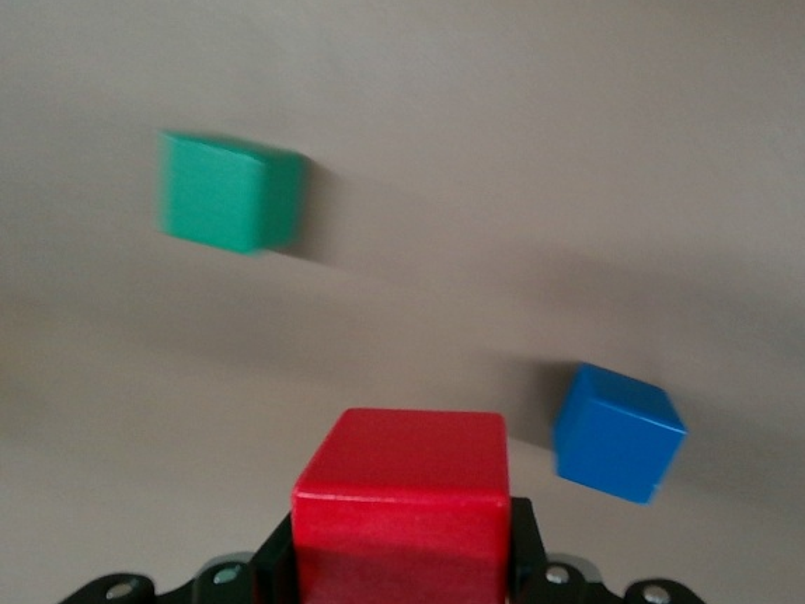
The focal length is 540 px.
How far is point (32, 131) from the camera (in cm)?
30.9
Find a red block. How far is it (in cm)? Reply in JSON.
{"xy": [401, 531], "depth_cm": 12.7}
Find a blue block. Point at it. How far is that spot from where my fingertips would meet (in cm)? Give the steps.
Where the fingertips would meet: at (416, 527), depth ≈ 16.4 cm
Blue block: at (617, 430), depth ≈ 26.7 cm
Forward = object depth - fingertip depth = 26.7 - 16.4 = 10.3 cm
Right of the fingertips ≈ 9.2 cm
Down from the fingertips ≈ -1.0 cm
Straight-line distance = √(forward² + right² + down²) = √(10.3² + 9.2² + (-1.0)²) = 13.8 cm
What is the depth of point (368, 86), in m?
0.279
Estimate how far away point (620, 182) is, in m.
0.278
